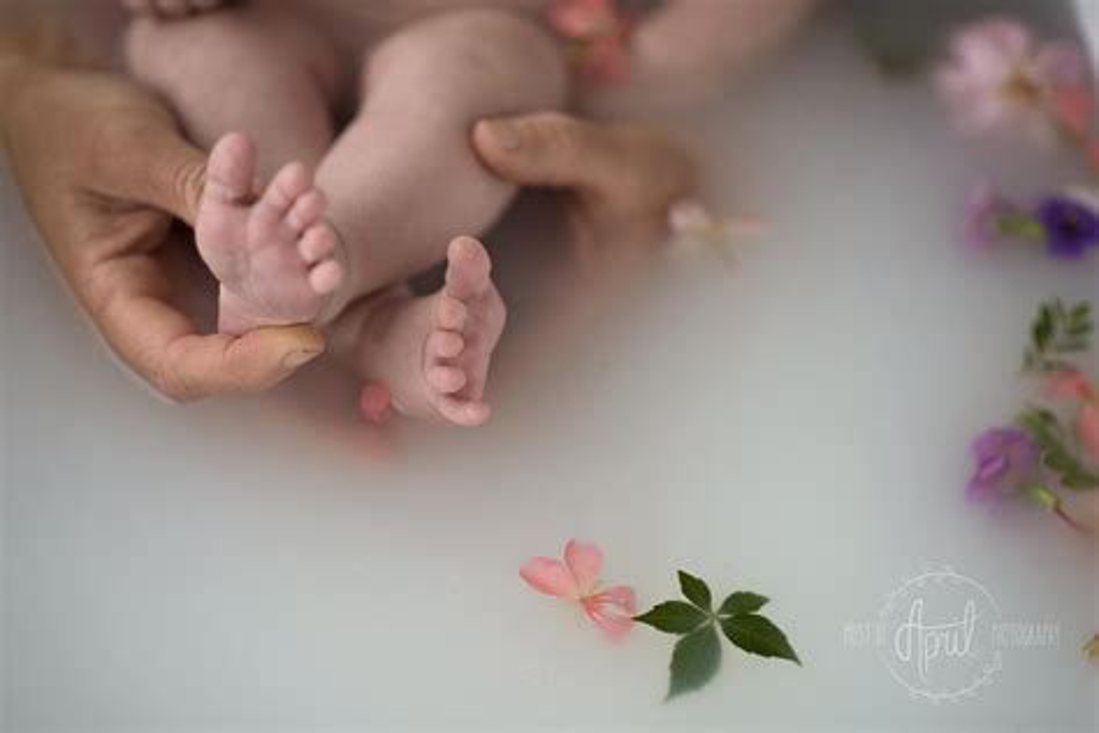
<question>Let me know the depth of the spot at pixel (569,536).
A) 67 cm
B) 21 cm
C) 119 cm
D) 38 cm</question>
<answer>A</answer>
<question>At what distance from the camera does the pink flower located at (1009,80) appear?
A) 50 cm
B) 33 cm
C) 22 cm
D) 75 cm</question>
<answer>D</answer>
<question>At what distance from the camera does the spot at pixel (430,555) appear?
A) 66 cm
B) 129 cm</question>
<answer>A</answer>
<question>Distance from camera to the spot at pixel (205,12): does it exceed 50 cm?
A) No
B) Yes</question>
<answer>B</answer>
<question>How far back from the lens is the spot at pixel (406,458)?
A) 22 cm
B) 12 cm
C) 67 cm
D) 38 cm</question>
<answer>C</answer>
